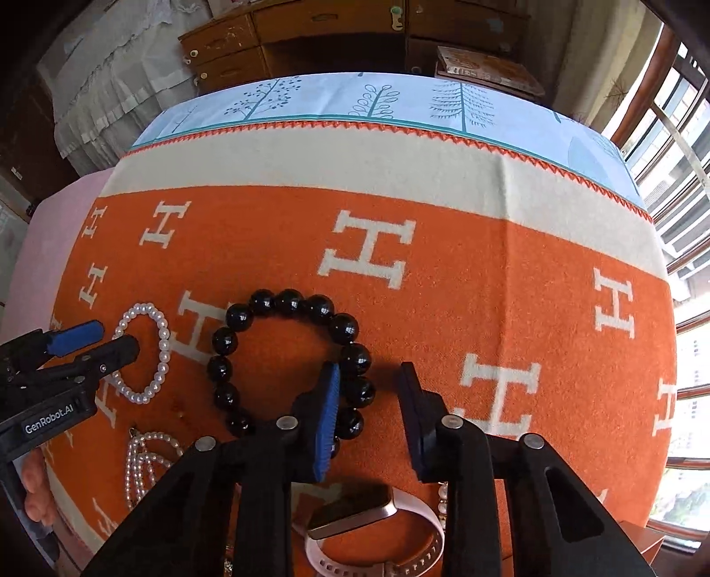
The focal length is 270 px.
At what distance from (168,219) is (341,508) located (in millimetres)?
232

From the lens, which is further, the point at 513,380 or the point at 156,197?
the point at 156,197

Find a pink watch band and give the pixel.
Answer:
(377,533)

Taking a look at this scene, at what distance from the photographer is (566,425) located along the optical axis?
0.363ft

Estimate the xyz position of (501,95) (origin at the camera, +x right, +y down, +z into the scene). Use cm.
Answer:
(14.6, -22.9, 20.2)

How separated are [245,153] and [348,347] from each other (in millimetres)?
182

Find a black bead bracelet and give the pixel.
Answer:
(262, 302)

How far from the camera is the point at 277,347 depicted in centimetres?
13.5

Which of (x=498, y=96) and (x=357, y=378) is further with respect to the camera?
(x=498, y=96)

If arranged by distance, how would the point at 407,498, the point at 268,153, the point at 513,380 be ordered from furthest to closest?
the point at 268,153 > the point at 513,380 > the point at 407,498

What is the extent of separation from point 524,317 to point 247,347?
15.1 cm

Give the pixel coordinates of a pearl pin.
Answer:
(442, 496)

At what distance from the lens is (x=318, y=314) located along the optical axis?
5.12 inches

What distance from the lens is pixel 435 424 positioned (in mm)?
77

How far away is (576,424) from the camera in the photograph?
0.360 ft

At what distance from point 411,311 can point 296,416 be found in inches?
3.08

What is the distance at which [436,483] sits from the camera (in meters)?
0.110

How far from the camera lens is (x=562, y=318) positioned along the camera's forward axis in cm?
12.9

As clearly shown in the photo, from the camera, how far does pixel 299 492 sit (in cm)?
11.2

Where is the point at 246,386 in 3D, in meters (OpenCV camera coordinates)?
(-0.064, 0.043, 0.129)
